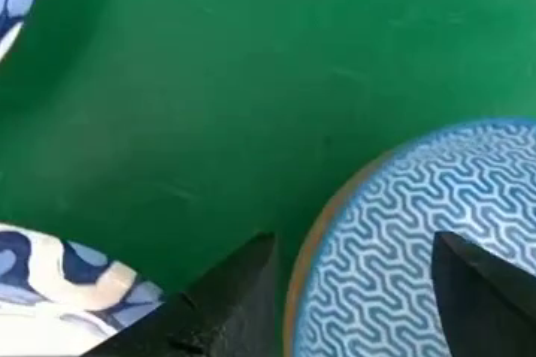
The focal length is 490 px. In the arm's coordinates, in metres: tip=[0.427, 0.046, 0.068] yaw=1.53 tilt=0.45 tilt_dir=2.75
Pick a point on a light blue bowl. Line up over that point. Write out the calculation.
Light blue bowl: pixel (427, 320)
Going straight down, the gripper lands at: (351, 255)
Gap right in the image ≈ 0.023 m
Gap up in the image ≈ -0.018 m
Image right, in the arm's axes = (cos(yaw), sin(yaw)) = (cos(1.53), sin(1.53)) = (0.041, 0.999)
Image up, in the arm's axes = (-sin(yaw), cos(yaw)) = (-0.999, 0.041)
Move = gap right * image right + gap up * image up = 0.023 * (0.041, 0.999) + (-0.018) * (-0.999, 0.041) = (0.019, 0.022) m
Goal = tip + move = (0.427, 0.046) + (0.019, 0.022) = (0.446, 0.068) m
Distance to move = sqrt(0.019^2 + 0.022^2) = 0.029 m
Lined up before the move (within 0.02 m)? 0.029 >= 0.02, so no
